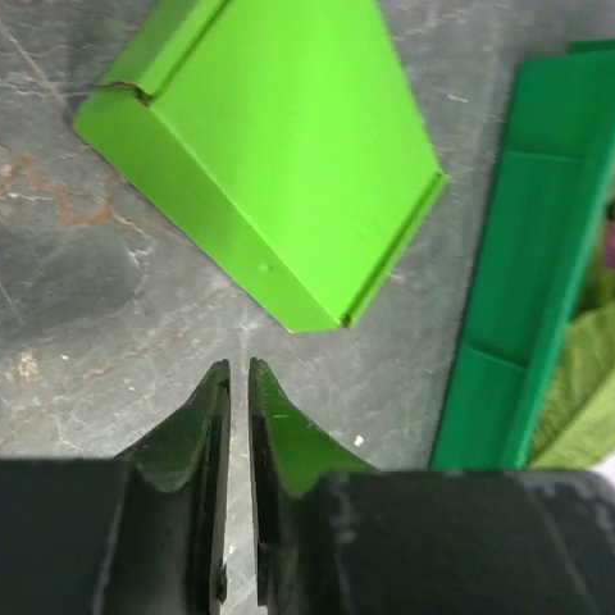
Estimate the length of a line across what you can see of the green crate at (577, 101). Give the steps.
Actual size ≈ 6.0 cm
Edges: (484, 234), (588, 257)
Size in pixels = √((588 - 484)² + (257 - 234)²) = 107 px
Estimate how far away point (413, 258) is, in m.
0.271
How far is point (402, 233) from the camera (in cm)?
20.7
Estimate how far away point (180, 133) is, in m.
0.128
